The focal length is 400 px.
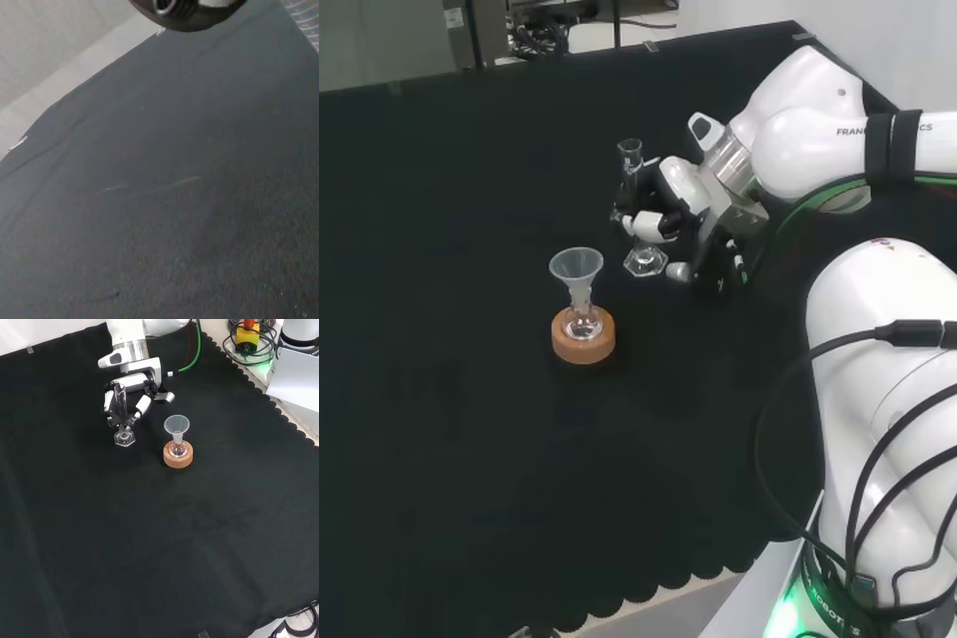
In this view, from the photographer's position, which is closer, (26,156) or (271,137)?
(271,137)

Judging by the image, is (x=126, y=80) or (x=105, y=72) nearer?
(x=126, y=80)

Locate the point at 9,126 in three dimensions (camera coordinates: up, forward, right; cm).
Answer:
(18.2, 222.6, -80.9)

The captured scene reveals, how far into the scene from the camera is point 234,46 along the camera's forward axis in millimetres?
400

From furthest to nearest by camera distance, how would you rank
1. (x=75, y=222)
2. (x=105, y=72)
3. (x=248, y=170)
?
(x=105, y=72) > (x=75, y=222) > (x=248, y=170)

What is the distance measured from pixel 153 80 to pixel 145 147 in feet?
0.604

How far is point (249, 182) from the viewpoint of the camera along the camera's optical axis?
0.679ft

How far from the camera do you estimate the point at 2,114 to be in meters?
2.186

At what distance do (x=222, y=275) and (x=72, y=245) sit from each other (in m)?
0.146

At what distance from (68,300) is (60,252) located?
60 mm

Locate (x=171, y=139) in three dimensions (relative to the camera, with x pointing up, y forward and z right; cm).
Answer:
(1.5, 31.6, 1.0)

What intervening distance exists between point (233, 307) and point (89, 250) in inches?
5.15

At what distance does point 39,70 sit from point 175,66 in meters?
1.645

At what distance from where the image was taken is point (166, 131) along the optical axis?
0.338 metres

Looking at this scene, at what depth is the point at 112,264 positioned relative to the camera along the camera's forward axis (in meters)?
0.230

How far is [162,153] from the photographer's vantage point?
30.7 cm

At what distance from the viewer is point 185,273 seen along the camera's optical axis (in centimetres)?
18.4

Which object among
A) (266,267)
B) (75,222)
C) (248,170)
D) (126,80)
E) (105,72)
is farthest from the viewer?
(105,72)

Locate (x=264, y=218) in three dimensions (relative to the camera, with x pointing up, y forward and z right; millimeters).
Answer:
(-26, 179, 46)

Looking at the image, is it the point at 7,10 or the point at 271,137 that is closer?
the point at 271,137

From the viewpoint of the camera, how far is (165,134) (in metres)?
0.335

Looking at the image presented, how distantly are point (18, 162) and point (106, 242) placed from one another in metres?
0.431

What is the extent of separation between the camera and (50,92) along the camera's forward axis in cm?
205.1
